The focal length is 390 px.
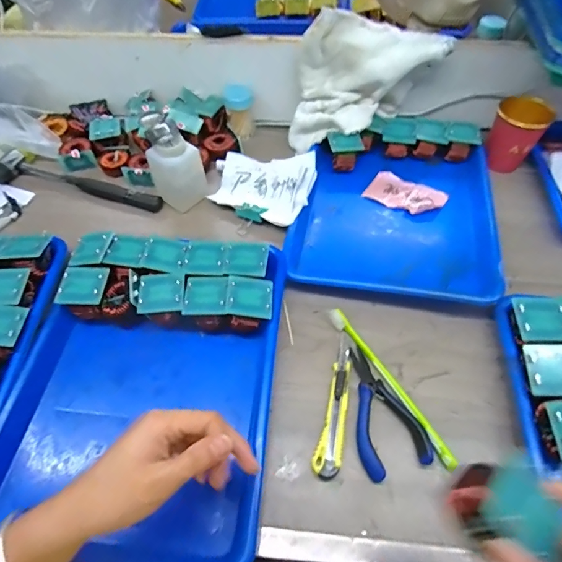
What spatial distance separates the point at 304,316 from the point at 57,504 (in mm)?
281

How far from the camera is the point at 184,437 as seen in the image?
0.890 ft

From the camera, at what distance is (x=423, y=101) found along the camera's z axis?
0.612 meters

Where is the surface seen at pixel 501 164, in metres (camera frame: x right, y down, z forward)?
(0.329, -0.173, 0.589)

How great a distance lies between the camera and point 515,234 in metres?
0.565

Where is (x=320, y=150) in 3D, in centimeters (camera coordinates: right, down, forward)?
(5.9, -19.8, 59.6)

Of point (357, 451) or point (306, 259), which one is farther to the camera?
point (306, 259)

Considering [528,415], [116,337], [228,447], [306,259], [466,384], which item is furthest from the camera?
[306,259]

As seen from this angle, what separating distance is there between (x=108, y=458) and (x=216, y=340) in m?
0.190

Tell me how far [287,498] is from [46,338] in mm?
293

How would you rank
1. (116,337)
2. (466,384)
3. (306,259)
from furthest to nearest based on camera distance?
(306,259) > (116,337) > (466,384)

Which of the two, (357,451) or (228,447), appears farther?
(357,451)

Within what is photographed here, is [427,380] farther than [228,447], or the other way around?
[427,380]

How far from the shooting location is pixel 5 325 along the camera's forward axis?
40.4cm

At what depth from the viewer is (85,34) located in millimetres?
631

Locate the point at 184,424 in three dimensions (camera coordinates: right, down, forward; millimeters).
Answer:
(-66, 99, 271)

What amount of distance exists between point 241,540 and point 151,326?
0.236m

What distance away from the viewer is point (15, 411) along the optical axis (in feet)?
1.240

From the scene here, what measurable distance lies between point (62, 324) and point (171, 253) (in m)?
0.140

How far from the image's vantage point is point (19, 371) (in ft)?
1.286

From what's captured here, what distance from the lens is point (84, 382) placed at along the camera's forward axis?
41.4 cm

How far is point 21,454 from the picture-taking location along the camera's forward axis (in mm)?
366

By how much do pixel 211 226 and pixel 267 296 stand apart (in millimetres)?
178
